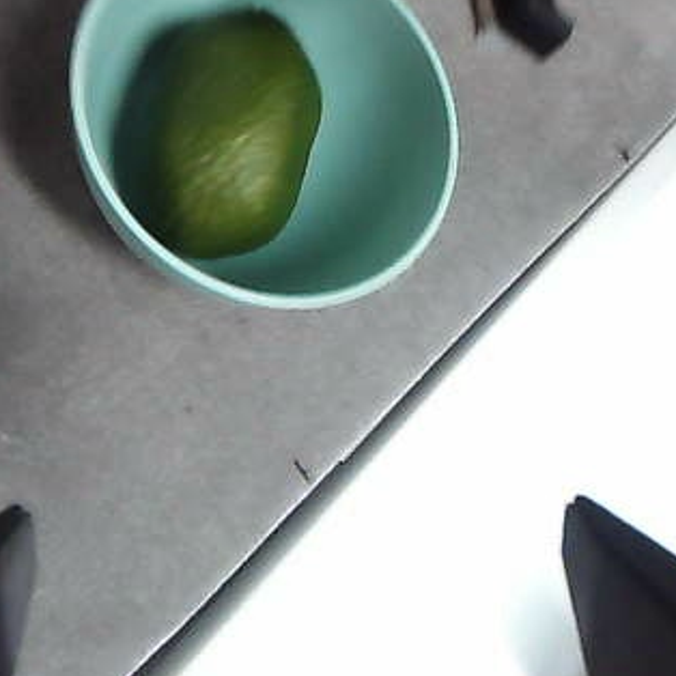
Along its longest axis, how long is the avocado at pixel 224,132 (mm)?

About 79 millimetres.

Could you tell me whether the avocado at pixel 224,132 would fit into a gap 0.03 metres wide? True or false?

False.

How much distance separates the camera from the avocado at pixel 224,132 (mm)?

About 297 millimetres.

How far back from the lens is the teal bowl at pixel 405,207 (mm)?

About 325 millimetres.

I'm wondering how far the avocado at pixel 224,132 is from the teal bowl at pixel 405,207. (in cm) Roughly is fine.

About 7 centimetres.

